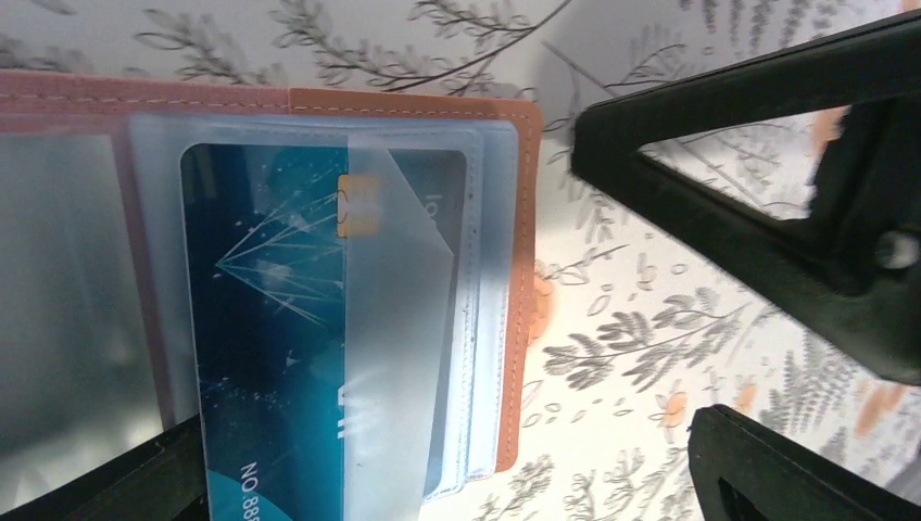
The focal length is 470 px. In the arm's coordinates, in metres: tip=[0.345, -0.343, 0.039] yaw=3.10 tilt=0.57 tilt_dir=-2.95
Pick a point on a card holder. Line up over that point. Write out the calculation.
Card holder: pixel (333, 119)
Going straight down, the gripper lands at: (429, 385)
Error right in the picture: about -0.016 m
Error up in the picture: about 0.060 m
Picture right, in the arm's axes = (cos(yaw), sin(yaw)) = (cos(3.10), sin(3.10)) = (-0.999, 0.042)
Picture up, in the arm's axes = (-sin(yaw), cos(yaw)) = (-0.042, -0.999)
Move = error right * picture right + error up * picture up = -0.016 * (-0.999, 0.042) + 0.060 * (-0.042, -0.999) = (0.013, -0.061) m
Target = tip + move = (0.345, -0.343) + (0.013, -0.061) = (0.358, -0.404) m
Length of the move = sqrt(0.013^2 + (-0.061)^2) = 0.062 m
Already lined up (within 0.02 m)? 0.062 >= 0.02, so no
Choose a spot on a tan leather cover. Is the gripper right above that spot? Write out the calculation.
Tan leather cover: pixel (36, 92)
Going straight down, the gripper lands at: (429, 385)
Error right in the picture: about -0.059 m
Error up in the picture: about 0.066 m
Picture right, in the arm's axes = (cos(yaw), sin(yaw)) = (cos(3.10), sin(3.10)) = (-0.999, 0.042)
Picture up, in the arm's axes = (-sin(yaw), cos(yaw)) = (-0.042, -0.999)
Move = error right * picture right + error up * picture up = -0.059 * (-0.999, 0.042) + 0.066 * (-0.042, -0.999) = (0.056, -0.068) m
Target = tip + move = (0.345, -0.343) + (0.056, -0.068) = (0.401, -0.411) m
Length of the move = sqrt(0.056^2 + (-0.068)^2) = 0.088 m
Lined up (within 0.02 m)? 0.088 >= 0.02, so no
